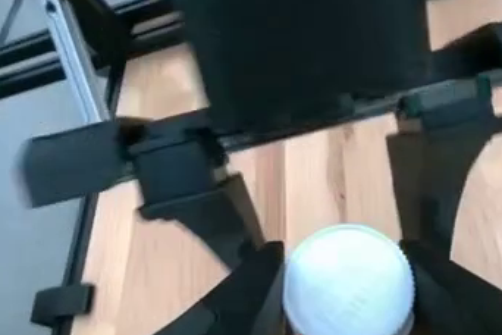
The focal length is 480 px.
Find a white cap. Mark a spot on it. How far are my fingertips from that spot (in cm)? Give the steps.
Where the fingertips would meet: at (338, 258), depth ≈ 10.9 cm
White cap: at (350, 287), depth ≈ 9.3 cm
Ahead = object depth − fingertip depth = 9.3 − 10.9 = -1.6 cm
Right of the fingertips ≈ 0.1 cm
Down from the fingertips ≈ 0.3 cm
Straight-line distance = √(ahead² + right² + down²) = √((-1.6)² + 0.1² + 0.3²) = 1.6 cm
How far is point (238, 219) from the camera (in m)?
0.154
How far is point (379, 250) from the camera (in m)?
0.096
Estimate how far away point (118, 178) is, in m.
0.141
